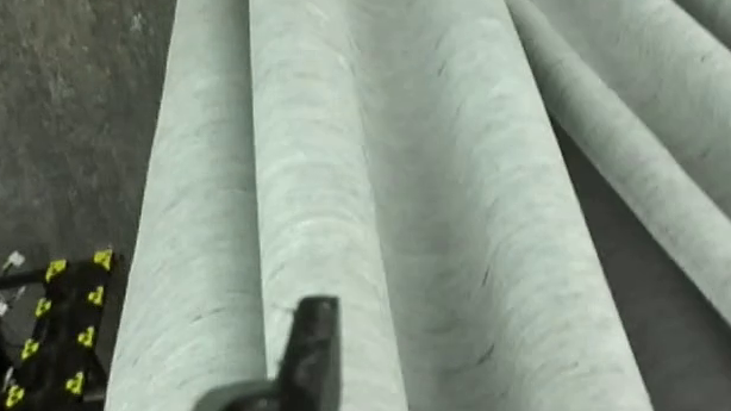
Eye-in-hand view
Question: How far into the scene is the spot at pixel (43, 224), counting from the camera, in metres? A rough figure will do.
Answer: 1.89 m.

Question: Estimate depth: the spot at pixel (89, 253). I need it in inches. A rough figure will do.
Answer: 76 in.

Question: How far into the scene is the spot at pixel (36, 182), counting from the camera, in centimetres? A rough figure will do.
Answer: 182 cm.

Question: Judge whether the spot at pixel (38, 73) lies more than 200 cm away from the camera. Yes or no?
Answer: No.

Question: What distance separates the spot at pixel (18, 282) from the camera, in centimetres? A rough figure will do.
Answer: 193 cm.

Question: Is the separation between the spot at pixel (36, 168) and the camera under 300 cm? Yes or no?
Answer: Yes.

